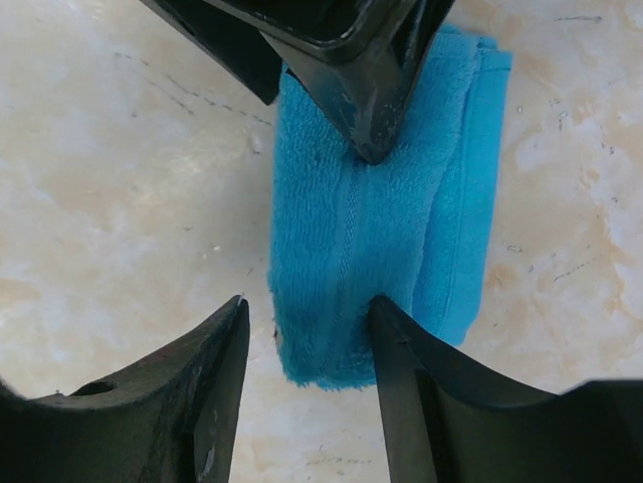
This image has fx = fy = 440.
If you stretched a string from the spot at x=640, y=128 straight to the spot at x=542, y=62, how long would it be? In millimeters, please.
54mm
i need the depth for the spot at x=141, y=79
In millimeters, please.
163mm
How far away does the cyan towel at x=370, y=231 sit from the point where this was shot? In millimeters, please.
148mm
